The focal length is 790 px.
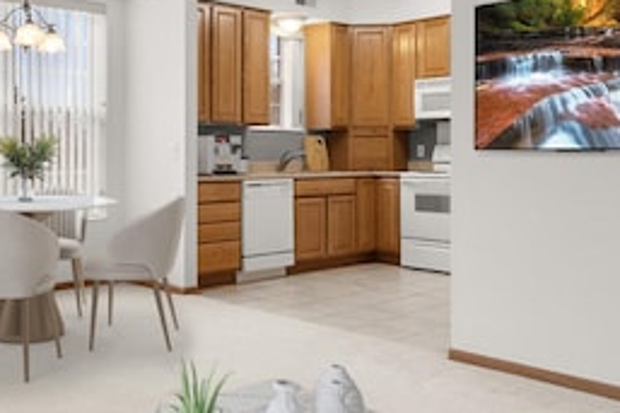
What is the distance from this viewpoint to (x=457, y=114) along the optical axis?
15.0 feet

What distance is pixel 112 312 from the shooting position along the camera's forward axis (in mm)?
5257

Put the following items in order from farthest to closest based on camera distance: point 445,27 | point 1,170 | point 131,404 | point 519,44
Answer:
point 445,27, point 1,170, point 519,44, point 131,404

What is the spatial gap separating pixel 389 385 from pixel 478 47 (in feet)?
5.91

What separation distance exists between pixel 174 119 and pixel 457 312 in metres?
2.85

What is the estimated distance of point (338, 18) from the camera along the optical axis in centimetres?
827

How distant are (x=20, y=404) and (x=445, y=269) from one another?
501 cm

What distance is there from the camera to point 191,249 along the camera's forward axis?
638 centimetres

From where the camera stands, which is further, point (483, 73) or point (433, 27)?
point (433, 27)

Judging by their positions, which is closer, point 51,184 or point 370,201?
point 51,184

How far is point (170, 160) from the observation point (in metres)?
6.36

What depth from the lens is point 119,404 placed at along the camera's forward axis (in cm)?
348

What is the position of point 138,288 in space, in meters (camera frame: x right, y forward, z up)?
(-1.43, 6.46, -0.69)

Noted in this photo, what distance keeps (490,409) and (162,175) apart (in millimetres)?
3508

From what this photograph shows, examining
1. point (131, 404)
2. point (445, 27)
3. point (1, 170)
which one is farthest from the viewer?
point (445, 27)

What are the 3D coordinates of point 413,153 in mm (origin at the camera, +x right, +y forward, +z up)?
(1025, 8687, 560)

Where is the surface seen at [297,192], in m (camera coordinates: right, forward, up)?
(-0.14, 7.45, 0.14)

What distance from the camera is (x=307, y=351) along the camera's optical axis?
4.65 meters

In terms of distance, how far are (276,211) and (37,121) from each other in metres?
2.29

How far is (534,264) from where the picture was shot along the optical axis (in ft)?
14.1

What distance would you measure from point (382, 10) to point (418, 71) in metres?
0.80

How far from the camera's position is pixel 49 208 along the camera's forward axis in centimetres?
424
